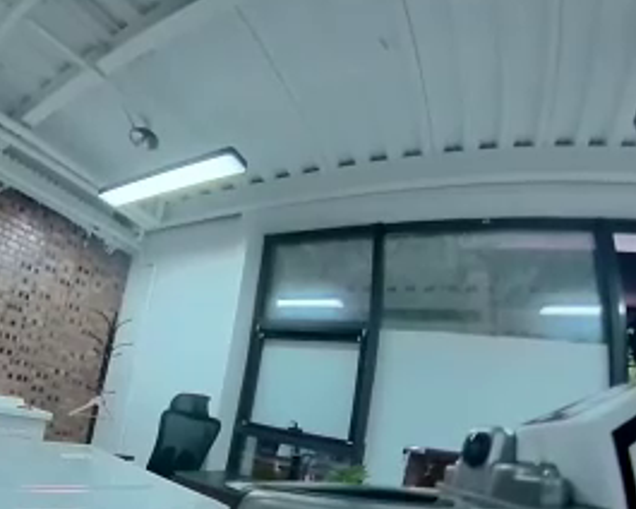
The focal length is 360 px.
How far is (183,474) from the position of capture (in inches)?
50.79

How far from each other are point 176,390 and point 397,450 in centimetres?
170.5

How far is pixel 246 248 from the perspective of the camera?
116.47 inches

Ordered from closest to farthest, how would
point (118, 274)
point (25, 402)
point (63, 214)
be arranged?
1. point (25, 402)
2. point (63, 214)
3. point (118, 274)

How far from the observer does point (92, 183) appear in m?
2.534

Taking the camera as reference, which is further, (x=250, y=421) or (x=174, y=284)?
(x=174, y=284)

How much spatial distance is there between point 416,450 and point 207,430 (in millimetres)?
1417

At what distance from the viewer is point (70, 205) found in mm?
2619

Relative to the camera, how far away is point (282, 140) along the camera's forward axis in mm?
2638

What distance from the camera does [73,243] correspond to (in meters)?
2.689

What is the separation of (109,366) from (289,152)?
2.389 m

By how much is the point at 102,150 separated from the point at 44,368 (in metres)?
1.869

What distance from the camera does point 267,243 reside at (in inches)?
128.20

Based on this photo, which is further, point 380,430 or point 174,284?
point 174,284

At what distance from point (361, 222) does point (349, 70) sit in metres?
1.250

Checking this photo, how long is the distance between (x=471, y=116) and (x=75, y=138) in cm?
273.5

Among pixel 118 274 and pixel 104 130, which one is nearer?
pixel 104 130

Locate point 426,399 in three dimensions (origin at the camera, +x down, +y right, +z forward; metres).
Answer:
(0.943, 0.778, 2.447)

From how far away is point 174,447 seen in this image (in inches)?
76.93

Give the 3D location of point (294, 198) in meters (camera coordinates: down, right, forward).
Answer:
(-0.433, -0.174, 2.890)

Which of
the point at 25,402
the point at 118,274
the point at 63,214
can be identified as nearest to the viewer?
the point at 25,402

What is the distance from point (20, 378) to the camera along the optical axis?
1994 millimetres

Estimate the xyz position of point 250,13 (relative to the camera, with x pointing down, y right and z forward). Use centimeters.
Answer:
(-122.8, -25.2, 176.1)
